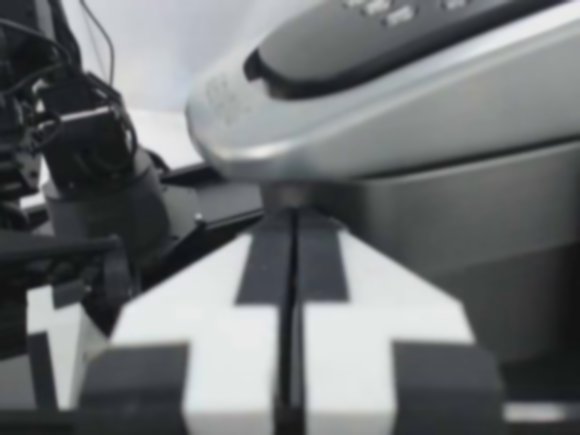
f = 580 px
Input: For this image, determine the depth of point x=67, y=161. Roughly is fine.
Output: About 550 millimetres.
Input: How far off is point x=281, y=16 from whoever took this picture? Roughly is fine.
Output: About 777 millimetres.
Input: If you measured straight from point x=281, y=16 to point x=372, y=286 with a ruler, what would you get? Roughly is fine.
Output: About 757 millimetres.
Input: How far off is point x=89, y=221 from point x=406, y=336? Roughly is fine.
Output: About 549 millimetres.
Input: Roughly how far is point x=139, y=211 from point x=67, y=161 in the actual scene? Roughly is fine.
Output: About 86 millimetres.
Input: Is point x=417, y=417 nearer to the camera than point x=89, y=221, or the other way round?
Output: Point x=417, y=417.
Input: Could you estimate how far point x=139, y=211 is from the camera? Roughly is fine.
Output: About 593 millimetres.
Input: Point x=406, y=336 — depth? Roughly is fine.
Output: About 65 millimetres.
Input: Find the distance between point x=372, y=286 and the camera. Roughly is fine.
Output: About 78 millimetres.
